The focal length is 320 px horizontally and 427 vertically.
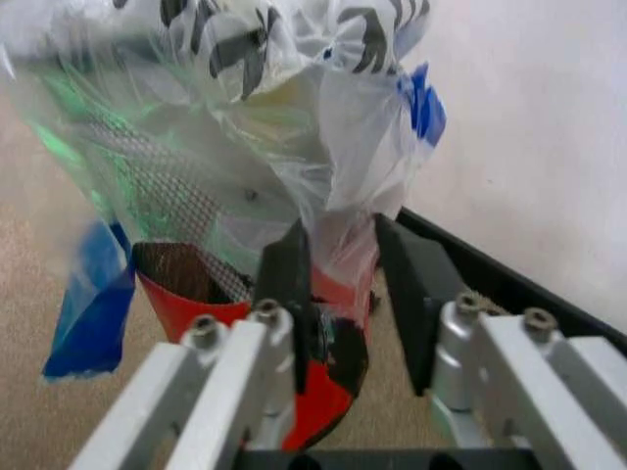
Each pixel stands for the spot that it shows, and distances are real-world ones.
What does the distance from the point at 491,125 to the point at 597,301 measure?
7.81 inches

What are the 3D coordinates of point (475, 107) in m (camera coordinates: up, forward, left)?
(0.128, 0.417, -0.219)

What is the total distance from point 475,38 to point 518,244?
20.9cm

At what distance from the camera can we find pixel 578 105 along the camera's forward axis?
33.2 centimetres

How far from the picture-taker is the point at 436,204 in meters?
0.511

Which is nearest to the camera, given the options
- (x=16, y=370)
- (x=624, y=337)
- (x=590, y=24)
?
(x=590, y=24)

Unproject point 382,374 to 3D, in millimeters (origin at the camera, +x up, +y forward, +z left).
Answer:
(-137, 421, -97)

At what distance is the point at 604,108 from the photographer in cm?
31.7

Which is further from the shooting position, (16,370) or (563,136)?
(16,370)

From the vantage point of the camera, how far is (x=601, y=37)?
30.5 cm

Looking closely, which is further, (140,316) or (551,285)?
(140,316)

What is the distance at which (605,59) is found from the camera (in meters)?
0.306

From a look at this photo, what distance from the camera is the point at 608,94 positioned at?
31.2 cm

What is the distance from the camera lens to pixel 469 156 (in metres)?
0.442

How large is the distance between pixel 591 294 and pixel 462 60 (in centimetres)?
26.5

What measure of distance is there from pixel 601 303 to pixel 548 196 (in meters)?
0.110

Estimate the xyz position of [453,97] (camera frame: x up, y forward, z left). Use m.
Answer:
(0.144, 0.437, -0.198)

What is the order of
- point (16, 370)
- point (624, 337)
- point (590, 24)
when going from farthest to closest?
point (16, 370), point (624, 337), point (590, 24)

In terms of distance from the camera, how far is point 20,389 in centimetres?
41.3

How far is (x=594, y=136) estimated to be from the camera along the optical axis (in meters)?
0.330

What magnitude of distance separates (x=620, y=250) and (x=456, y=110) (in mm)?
218

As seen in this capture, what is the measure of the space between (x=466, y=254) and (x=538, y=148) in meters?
0.153

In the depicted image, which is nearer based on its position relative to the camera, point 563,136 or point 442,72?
point 563,136
